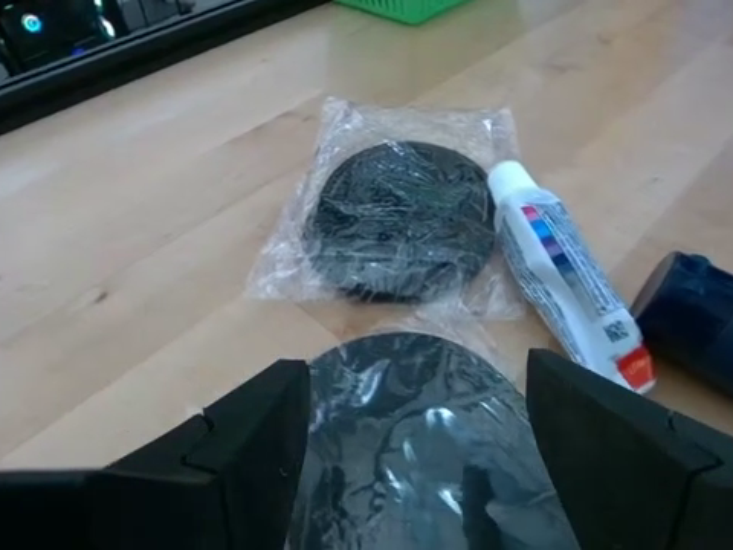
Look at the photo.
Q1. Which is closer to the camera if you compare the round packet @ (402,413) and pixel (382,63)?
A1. The round packet @ (402,413)

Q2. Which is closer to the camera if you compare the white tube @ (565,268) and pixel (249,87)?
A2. The white tube @ (565,268)

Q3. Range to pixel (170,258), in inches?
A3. ~7.7 in

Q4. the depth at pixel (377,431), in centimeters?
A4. ~12.6 cm

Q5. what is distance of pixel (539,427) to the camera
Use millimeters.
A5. ~98 mm

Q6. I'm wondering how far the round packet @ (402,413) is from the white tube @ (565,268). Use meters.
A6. ~0.065 m

